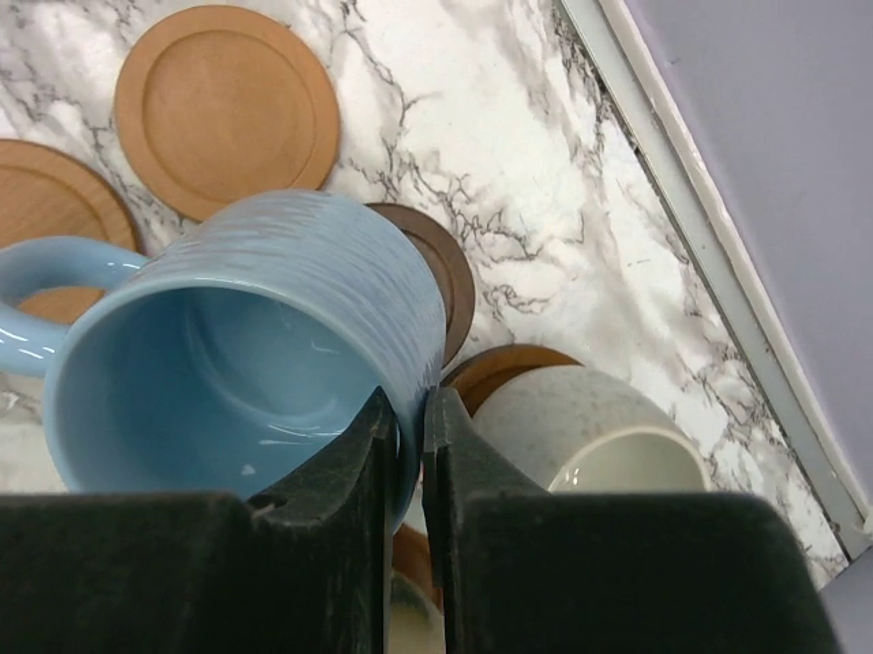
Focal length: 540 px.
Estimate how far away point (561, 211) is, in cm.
27.4
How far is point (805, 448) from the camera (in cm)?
35.6
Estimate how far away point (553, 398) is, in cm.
21.5
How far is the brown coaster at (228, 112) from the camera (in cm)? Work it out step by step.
Physical span ~ 8.9 cm
Edge pixels: (119, 135), (328, 77)
Span in pixels = sqrt((328 - 119)**2 + (135 - 77)**2) = 217 px
Depth = focal length * physical span / span in pixels = 540 * 8.9 / 217 = 22.1 cm
